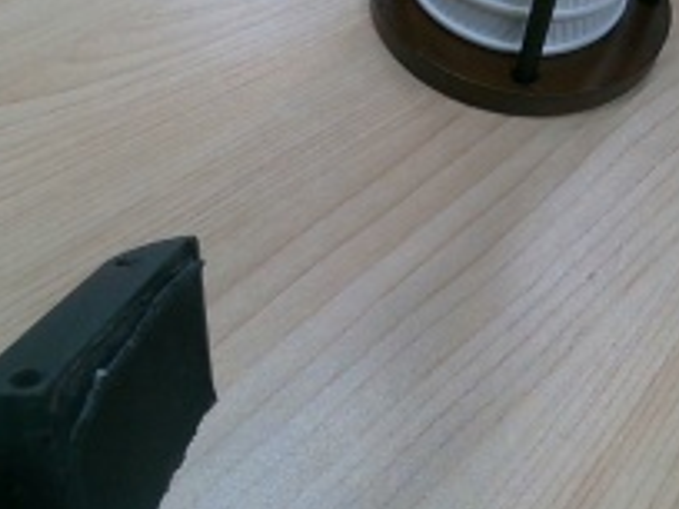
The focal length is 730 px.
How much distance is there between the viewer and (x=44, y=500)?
6.8 cm

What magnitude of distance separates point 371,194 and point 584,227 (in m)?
0.065

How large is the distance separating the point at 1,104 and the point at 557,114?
175 millimetres

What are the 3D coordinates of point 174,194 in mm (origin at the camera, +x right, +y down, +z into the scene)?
(-47, -18, 216)

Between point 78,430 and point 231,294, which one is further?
point 231,294

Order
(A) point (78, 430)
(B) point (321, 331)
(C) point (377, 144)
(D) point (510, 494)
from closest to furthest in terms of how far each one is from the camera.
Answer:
1. (A) point (78, 430)
2. (D) point (510, 494)
3. (B) point (321, 331)
4. (C) point (377, 144)

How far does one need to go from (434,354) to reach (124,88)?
0.131 metres

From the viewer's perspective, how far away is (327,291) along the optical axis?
20.0 centimetres

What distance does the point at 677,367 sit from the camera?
0.187 m

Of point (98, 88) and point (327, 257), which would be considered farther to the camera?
point (98, 88)

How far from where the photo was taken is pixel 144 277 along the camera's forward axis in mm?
86

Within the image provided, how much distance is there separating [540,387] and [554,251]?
0.140 ft

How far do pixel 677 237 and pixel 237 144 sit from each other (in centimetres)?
13.7

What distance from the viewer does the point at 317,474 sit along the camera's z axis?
0.175 m

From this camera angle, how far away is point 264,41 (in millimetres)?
248

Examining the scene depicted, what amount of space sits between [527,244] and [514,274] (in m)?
0.011

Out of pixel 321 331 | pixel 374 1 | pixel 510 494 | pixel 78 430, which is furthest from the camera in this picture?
pixel 374 1

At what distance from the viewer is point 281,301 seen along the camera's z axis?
19.8 centimetres

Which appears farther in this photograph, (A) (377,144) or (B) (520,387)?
(A) (377,144)

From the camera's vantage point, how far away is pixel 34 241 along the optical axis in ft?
0.682

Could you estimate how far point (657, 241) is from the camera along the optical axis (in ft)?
0.682

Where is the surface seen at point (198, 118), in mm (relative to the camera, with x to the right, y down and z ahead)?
(-44, -43, 230)

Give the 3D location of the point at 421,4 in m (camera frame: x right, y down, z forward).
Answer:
(0.028, -0.084, 0.239)
